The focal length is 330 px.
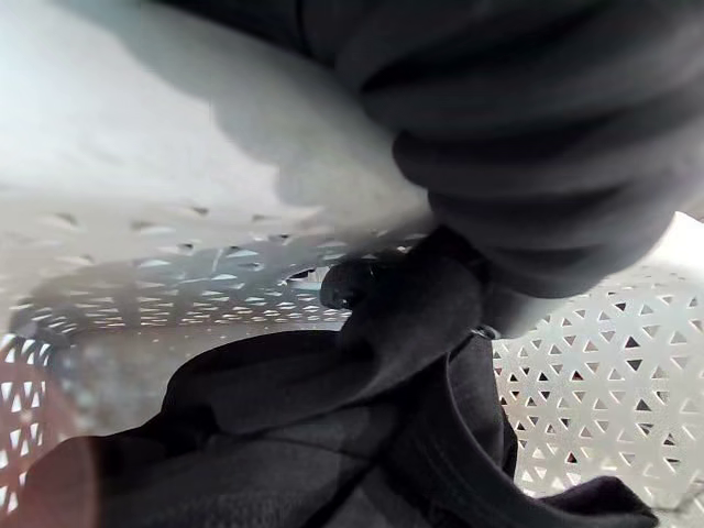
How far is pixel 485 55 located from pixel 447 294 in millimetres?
50

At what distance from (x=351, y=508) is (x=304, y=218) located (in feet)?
0.218

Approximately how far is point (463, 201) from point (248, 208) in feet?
0.159

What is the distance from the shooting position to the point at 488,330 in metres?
0.094

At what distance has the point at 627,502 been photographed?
78 millimetres

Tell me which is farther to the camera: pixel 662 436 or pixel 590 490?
pixel 662 436

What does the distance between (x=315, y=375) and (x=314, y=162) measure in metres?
0.047

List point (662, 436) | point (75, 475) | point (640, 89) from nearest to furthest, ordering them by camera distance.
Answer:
point (640, 89) → point (75, 475) → point (662, 436)

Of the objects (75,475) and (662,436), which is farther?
(662,436)

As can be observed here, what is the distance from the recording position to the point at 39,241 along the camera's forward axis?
0.267ft

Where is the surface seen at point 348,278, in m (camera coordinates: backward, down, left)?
(-0.108, 0.001, 0.004)

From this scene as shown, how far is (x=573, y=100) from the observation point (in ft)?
0.144

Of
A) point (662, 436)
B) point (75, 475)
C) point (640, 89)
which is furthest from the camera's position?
point (662, 436)

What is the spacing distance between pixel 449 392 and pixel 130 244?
0.297 feet

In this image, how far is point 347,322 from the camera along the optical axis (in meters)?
0.083

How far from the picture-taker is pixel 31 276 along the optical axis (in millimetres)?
99

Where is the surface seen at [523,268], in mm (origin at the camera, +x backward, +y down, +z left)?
(-75, -1, -37)

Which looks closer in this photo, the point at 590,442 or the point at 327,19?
the point at 327,19

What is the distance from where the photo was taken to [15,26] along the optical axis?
3.9cm

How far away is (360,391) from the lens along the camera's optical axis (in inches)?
2.88

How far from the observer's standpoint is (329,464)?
0.073 metres

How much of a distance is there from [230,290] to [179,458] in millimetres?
72

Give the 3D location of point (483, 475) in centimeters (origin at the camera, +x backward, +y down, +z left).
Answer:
(-7.0, 4.3, -2.6)
